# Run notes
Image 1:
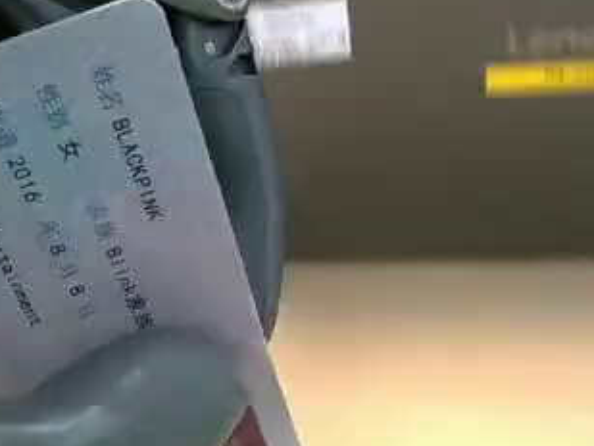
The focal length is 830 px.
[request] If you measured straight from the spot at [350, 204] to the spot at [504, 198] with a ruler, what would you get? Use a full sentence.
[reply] The segment joining the spot at [350, 204] and the spot at [504, 198] has a length of 3.1 in.
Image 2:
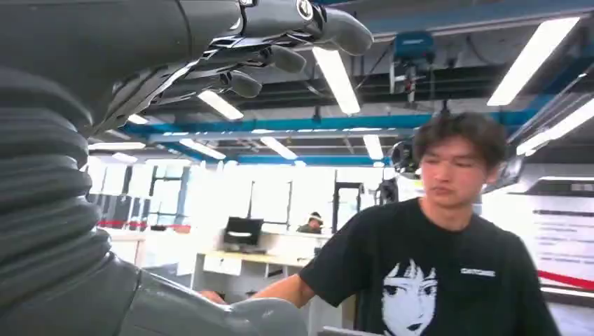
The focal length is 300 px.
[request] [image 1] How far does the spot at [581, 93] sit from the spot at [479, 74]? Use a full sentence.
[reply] The distance from the spot at [479, 74] to the spot at [581, 93] is 1.9 in.
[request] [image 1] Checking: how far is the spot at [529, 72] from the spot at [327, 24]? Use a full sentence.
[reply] A string stretched from the spot at [529, 72] to the spot at [327, 24] would measure 3.8 in.
